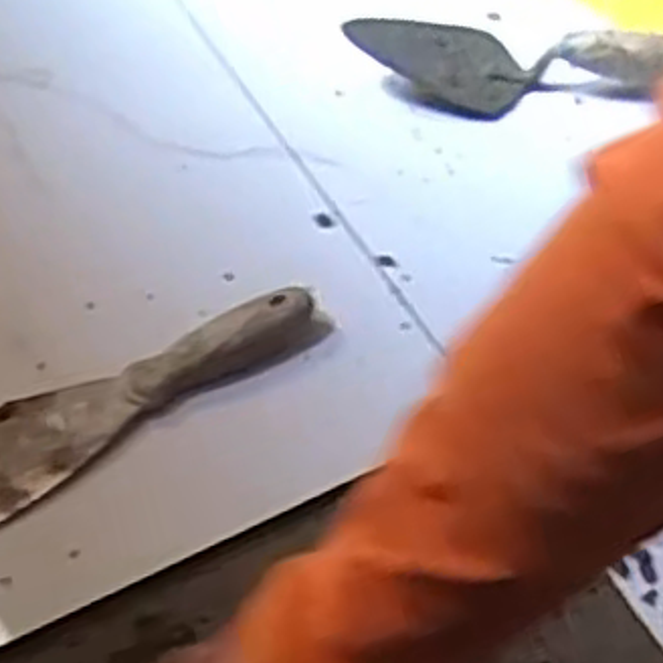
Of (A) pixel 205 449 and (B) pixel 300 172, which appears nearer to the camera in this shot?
(A) pixel 205 449

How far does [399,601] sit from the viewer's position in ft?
1.24

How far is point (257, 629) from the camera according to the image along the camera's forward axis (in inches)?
16.41

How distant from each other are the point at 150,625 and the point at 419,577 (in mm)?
221

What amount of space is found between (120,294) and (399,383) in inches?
7.04

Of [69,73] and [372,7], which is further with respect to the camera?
[372,7]

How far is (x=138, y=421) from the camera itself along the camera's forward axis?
2.068 feet

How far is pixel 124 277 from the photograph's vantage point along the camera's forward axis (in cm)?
70.3

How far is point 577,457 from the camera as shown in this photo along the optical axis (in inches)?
13.28

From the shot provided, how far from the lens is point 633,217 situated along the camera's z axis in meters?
0.32

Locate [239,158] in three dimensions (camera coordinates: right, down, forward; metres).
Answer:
(-0.062, -0.117, 0.783)

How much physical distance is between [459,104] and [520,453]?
0.49 metres

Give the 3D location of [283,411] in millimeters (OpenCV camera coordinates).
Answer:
(-24, 42, 633)

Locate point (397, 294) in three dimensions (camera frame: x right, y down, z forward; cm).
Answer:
(3.9, -2.2, 68.0)

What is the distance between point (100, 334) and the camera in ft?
2.26

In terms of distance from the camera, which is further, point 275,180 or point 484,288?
point 275,180

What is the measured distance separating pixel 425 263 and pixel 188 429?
170mm

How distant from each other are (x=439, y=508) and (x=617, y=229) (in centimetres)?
10.5

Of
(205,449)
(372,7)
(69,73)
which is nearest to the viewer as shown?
(205,449)

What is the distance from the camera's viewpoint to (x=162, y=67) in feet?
2.91

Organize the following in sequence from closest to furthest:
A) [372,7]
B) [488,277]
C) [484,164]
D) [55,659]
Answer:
[55,659]
[488,277]
[484,164]
[372,7]

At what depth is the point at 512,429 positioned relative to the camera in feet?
1.13

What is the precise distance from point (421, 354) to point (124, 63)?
39.3 cm
